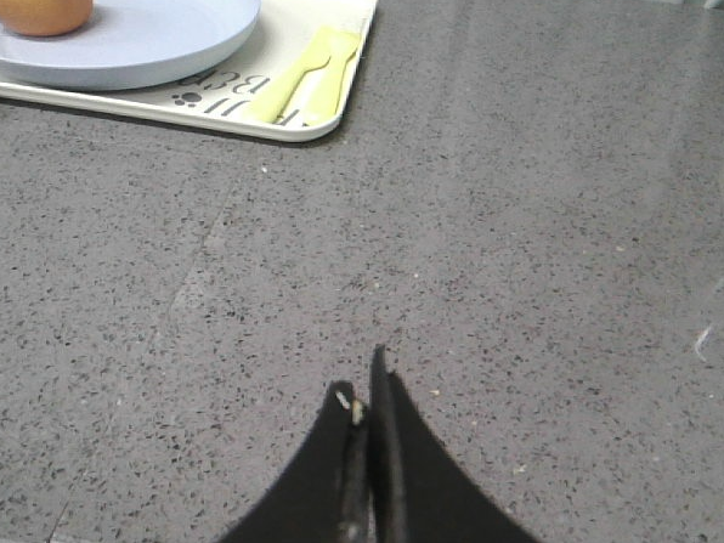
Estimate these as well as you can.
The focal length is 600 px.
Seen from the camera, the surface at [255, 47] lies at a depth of 0.477 m.
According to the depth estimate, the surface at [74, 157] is 0.355 m from the camera.
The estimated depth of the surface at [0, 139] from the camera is 0.362 m.
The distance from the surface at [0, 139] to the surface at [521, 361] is 0.327 m.
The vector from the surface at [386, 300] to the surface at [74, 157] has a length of 0.209 m.
